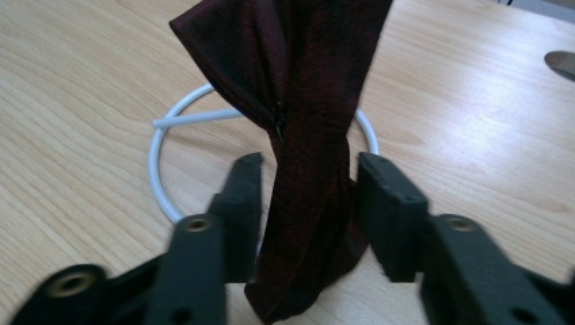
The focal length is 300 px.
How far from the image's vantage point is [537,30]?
0.926ft

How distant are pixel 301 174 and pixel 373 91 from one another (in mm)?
160

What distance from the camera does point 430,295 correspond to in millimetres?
68

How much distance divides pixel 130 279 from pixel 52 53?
0.25 meters

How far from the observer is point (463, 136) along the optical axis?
195mm

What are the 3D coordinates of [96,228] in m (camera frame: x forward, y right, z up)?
(0.147, -0.095, -0.033)

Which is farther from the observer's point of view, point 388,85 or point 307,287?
point 388,85

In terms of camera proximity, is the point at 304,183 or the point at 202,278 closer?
the point at 202,278

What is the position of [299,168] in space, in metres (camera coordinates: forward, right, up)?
(0.081, 0.004, -0.001)

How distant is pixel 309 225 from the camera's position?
0.286 ft

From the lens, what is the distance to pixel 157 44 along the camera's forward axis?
245 millimetres

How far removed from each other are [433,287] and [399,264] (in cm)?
1.2

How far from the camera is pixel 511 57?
0.831ft

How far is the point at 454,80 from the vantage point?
23.0 centimetres

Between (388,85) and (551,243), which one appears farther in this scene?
(388,85)

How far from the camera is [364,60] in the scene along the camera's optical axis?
0.230 ft

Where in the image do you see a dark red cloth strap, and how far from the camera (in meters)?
(305, 136), 0.078 meters

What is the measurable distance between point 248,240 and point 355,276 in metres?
0.08
